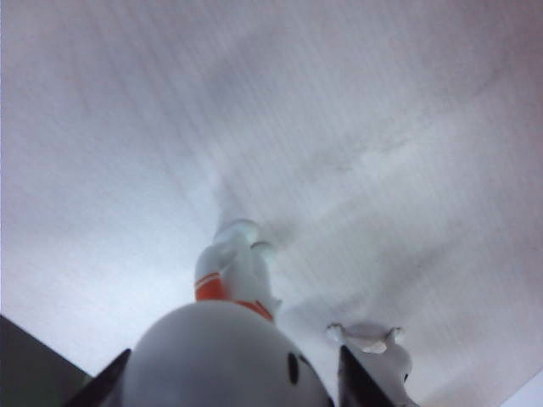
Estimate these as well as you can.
- What's the camera-distance offset of point (387, 254) beyond point (131, 203) (inches)? Leave out the unit.
= 0.8
- Ranking point (485, 276) and point (103, 105) by distance from the camera, which comes out farther?
= point (485, 276)
- Estimate the distance from the camera to point (362, 393). (Unit: inches) Leave out the unit.
= 3.2
